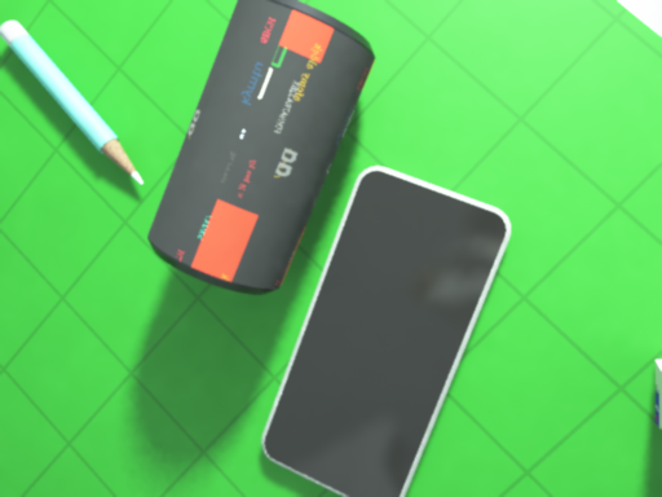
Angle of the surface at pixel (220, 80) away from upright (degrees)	58°
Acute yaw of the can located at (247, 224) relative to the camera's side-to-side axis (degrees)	66°
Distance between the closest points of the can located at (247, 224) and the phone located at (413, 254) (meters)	0.017 metres
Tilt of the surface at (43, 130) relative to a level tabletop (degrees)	0°
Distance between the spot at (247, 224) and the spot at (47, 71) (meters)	0.165 metres
